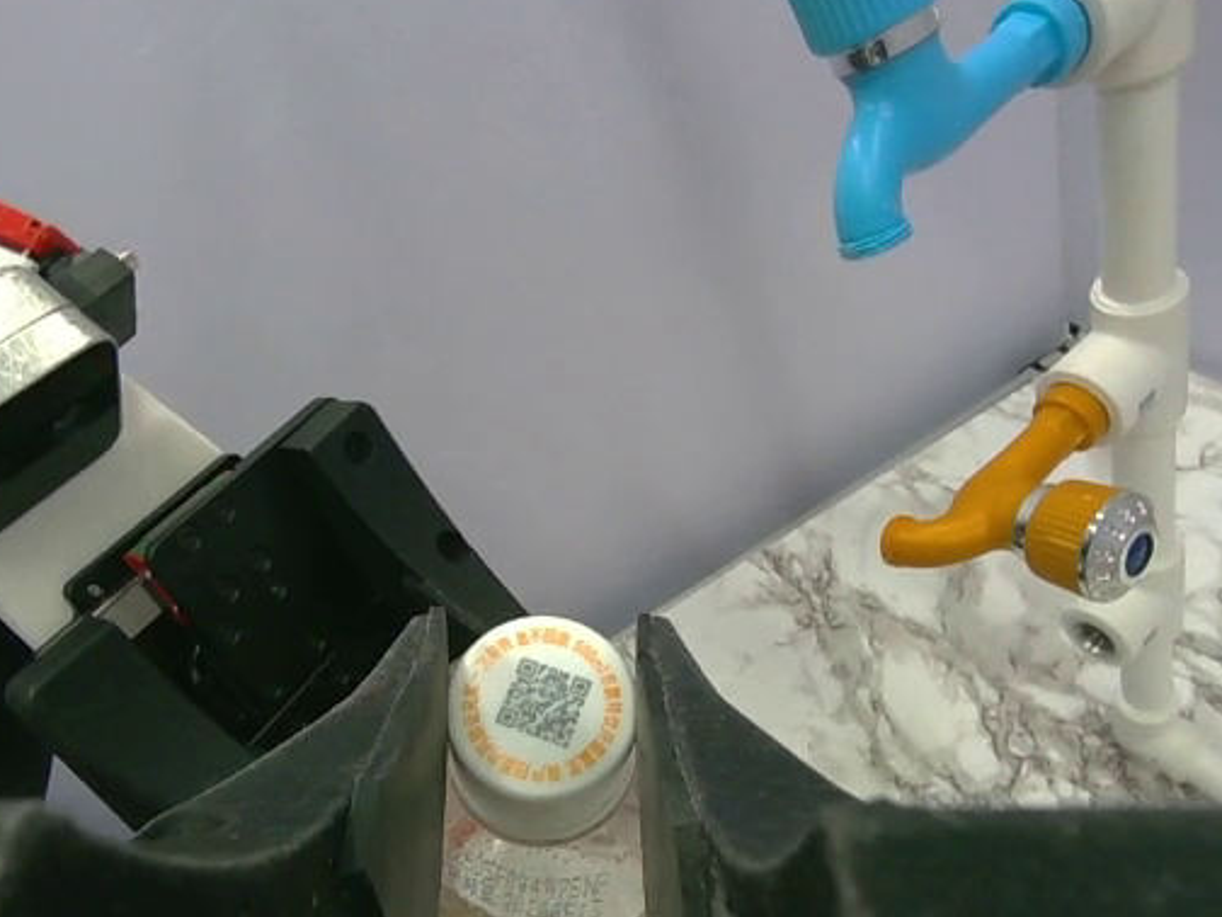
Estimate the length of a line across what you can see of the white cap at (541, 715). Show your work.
Real span ≈ 3.4 cm
Edges: (541, 617), (541, 843)
Span in the image = 843 − 617 = 226 px
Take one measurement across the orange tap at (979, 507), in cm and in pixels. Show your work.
Real span ≈ 9.8 cm
Edges: (909, 567), (1103, 405)
Span in the image = √((1103 − 909)² + (567 − 405)²) = 253 px
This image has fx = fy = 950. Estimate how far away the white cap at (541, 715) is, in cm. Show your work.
Depth = focal length × real span / span in the image = 950 × 3.4 / 226 = 14.3 cm
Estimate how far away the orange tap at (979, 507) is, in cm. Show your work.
Depth = focal length × real span / span in the image = 950 × 9.8 / 253 = 36.8 cm
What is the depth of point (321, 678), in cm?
22.8
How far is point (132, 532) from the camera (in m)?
0.205
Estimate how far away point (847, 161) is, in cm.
25.8
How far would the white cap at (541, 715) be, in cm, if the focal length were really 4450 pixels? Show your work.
Depth = focal length × real span / span in the image = 4450 × 3.4 / 226 = 66.9 cm
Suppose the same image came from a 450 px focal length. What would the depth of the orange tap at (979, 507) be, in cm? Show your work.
Depth = focal length × real span / span in the image = 450 × 9.8 / 253 = 17.4 cm
